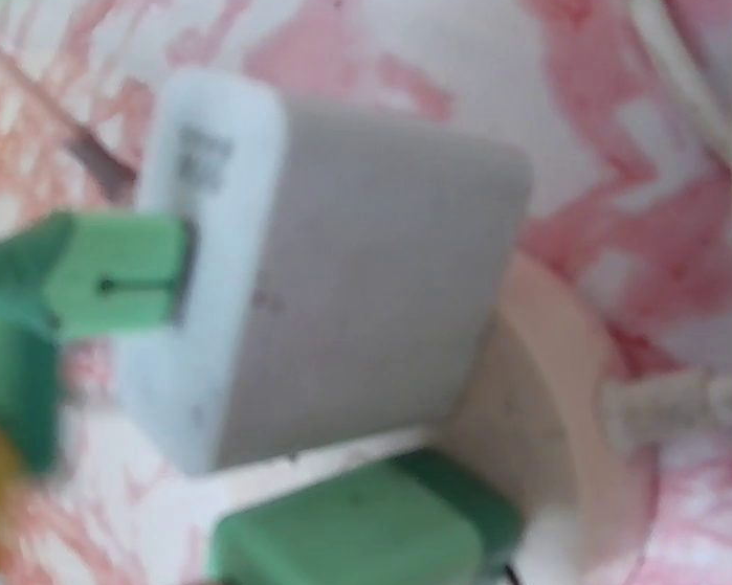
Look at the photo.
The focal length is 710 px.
From where the camera is, is pixel column 265, row 117 the more distant one compared to pixel column 62, row 534?
Options: Yes | No
Answer:
No
From where the camera is, is pixel column 90, row 298 the more distant one compared to pixel column 576, row 410?
Options: Yes | No
Answer:
No
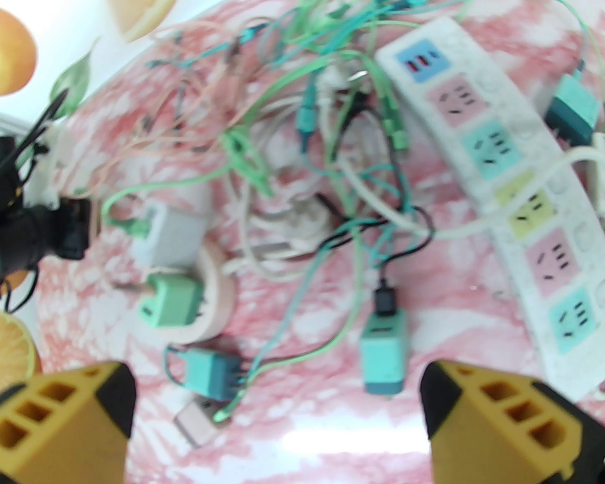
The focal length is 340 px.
From where the camera is, is pixel column 351, row 29 the more distant one compared to pixel column 515, row 240?
Options: No | Yes
Answer:
Yes
From where the camera is, is pixel column 246, row 244 the more distant one compared to pixel column 406, row 81?
Options: No | Yes
Answer:
Yes
